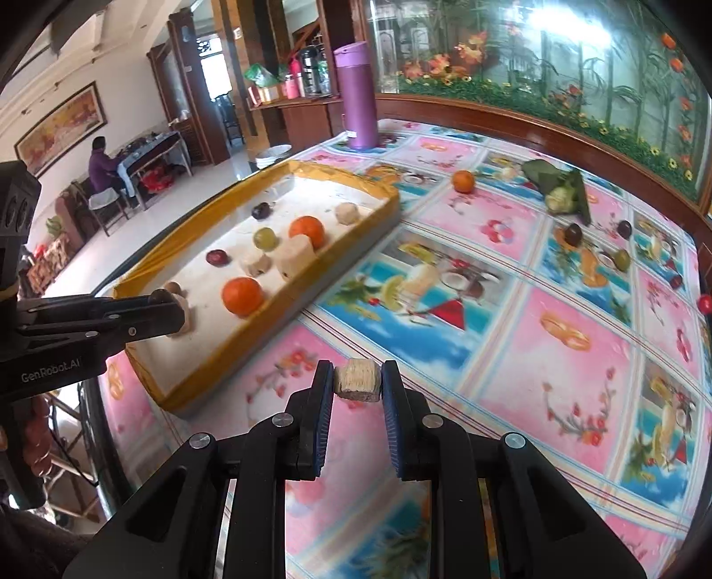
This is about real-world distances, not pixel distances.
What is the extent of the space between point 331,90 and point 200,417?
173.3 cm

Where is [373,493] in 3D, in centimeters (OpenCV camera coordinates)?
(1.1, 11.1, 12.7)

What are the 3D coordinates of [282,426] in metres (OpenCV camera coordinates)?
(-0.022, 0.039, 0.074)

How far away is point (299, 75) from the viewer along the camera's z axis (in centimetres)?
131.4

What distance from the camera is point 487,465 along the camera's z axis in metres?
0.061

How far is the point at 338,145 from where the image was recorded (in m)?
0.493

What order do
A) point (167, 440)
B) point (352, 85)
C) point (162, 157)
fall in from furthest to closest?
1. point (162, 157)
2. point (352, 85)
3. point (167, 440)

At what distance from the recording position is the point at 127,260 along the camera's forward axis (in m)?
0.328

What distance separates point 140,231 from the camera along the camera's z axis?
7.188 feet

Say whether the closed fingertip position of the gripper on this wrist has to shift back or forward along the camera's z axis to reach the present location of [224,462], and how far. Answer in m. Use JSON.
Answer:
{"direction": "back", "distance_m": 0.068}

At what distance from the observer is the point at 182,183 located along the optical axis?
2884 millimetres

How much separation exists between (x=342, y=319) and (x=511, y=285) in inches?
5.88

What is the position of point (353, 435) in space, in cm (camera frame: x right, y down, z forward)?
(0.0, 8.4, 15.2)

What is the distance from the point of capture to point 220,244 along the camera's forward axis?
0.995ft

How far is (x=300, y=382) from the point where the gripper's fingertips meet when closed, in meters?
0.068

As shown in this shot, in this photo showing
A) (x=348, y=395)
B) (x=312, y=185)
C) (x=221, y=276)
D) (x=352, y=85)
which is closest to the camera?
(x=348, y=395)

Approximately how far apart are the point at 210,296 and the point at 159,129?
508.6 cm

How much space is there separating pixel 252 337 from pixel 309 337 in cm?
4.5

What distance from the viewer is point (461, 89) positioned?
2.980ft

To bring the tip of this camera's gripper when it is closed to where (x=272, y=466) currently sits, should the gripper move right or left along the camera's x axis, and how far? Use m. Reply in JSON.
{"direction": "left", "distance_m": 0.022}

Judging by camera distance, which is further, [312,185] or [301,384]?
[312,185]

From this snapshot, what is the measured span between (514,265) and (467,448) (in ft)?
0.712

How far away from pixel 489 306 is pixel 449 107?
120.2cm

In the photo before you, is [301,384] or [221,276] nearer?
[301,384]

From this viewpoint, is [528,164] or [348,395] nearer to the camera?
[348,395]

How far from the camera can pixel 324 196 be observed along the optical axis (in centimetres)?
33.5

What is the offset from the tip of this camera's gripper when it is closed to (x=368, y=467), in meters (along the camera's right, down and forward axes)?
(0.007, 0.063, 0.009)
